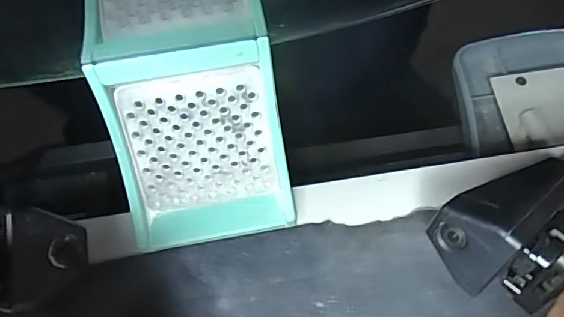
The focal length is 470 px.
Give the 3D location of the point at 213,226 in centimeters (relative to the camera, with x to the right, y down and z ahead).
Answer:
(-3.3, 3.3, 22.6)

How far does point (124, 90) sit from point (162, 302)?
0.318 feet

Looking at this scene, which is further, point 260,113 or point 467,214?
point 260,113

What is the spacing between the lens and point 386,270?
0.706 feet

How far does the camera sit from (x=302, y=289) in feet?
0.702

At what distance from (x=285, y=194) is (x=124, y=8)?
4.32 inches

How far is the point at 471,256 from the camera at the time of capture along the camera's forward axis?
0.167 meters

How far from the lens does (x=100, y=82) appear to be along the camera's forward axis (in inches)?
7.51

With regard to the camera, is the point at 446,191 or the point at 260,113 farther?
the point at 446,191

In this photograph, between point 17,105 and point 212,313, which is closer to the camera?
point 212,313

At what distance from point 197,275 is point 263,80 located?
0.095 meters

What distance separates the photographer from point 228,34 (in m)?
0.193

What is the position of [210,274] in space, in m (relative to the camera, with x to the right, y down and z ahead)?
(-0.034, 0.054, 0.218)

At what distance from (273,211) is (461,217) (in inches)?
3.57

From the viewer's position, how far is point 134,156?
8.43 inches

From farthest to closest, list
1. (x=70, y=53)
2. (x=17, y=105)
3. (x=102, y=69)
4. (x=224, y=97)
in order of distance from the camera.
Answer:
1. (x=17, y=105)
2. (x=70, y=53)
3. (x=224, y=97)
4. (x=102, y=69)

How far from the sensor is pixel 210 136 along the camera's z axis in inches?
8.46

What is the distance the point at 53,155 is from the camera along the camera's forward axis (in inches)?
14.34

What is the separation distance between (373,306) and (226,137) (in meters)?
0.101

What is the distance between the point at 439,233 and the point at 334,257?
0.193 ft

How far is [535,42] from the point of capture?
14.92 inches

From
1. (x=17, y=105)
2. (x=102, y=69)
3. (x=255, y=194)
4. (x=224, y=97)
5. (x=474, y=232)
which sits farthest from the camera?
(x=17, y=105)

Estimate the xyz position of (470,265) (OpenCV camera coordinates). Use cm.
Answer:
(6.8, 3.8, 16.8)
